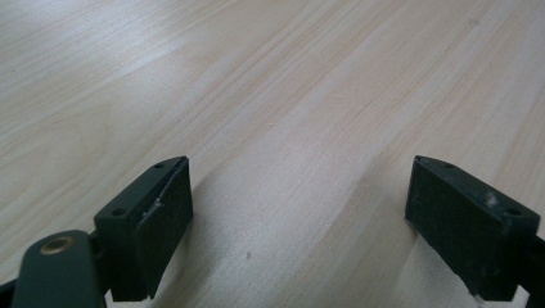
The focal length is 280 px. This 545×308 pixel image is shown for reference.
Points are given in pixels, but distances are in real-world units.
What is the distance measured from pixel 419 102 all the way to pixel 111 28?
0.175 meters

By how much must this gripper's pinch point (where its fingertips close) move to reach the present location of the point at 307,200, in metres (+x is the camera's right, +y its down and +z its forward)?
(0.005, 0.011, -0.001)

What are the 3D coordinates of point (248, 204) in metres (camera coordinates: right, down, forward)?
(-0.010, 0.020, 0.112)

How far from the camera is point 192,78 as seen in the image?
0.143 metres

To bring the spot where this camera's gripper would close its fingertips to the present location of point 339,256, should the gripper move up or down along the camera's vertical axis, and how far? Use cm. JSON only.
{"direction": "down", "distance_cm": 3.0}

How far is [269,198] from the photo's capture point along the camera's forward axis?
11.3 cm

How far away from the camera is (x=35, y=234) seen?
0.350 feet

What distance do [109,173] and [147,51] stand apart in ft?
0.240

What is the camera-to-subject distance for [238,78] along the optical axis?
0.469ft

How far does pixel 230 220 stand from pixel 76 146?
0.079 meters

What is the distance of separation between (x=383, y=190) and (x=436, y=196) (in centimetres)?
3.5

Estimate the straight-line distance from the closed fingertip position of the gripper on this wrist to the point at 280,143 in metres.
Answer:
0.018

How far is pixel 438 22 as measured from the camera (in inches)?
6.32

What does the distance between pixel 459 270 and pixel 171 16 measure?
0.605 ft

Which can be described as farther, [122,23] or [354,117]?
[122,23]

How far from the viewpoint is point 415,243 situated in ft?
0.346

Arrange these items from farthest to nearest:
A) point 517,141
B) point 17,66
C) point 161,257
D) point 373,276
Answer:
1. point 17,66
2. point 517,141
3. point 373,276
4. point 161,257

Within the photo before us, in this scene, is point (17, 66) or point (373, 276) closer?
point (373, 276)

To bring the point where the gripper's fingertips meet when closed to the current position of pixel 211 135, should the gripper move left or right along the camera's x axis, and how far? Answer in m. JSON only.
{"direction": "left", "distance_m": 0.037}

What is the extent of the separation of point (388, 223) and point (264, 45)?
0.110 meters

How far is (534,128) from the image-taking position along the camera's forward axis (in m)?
0.126

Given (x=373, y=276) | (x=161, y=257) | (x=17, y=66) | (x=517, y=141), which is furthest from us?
(x=17, y=66)

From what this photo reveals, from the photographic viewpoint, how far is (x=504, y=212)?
6.1cm

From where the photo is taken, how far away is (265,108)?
134mm

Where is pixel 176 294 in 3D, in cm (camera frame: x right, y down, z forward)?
(-3.4, 4.9, 9.7)

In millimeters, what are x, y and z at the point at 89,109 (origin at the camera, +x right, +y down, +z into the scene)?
(-89, -22, 134)

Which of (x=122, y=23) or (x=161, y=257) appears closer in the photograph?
(x=161, y=257)
